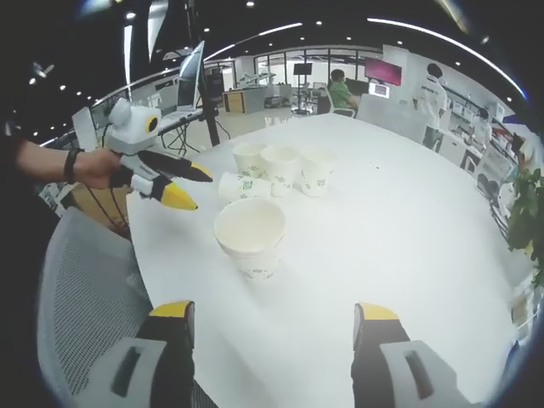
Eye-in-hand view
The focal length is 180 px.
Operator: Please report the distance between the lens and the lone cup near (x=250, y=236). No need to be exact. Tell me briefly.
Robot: The depth of the lone cup near (x=250, y=236) is 16 centimetres.
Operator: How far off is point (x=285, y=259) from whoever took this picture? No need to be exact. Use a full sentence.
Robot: The distance from the camera to point (x=285, y=259) comes out to 26 centimetres.
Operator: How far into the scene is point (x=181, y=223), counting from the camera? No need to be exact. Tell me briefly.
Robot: Point (x=181, y=223) sits 32 centimetres from the camera.
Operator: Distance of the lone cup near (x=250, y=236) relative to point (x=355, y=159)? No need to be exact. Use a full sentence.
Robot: The 3D distance between point (x=355, y=159) and the lone cup near (x=250, y=236) comes to 46 centimetres.
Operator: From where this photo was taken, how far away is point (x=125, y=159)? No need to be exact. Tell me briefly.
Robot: Point (x=125, y=159) appears at a camera distance of 17 centimetres.
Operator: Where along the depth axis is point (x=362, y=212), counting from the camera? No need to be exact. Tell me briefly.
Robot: The image puts point (x=362, y=212) at a depth of 32 centimetres.
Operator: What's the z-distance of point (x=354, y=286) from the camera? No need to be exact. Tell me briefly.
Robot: Point (x=354, y=286) is at a depth of 22 centimetres.
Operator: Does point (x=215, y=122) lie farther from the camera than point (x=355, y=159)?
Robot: yep
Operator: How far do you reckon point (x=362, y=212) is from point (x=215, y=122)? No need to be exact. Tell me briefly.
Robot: Point (x=362, y=212) and point (x=215, y=122) sit about 63 centimetres from each other.
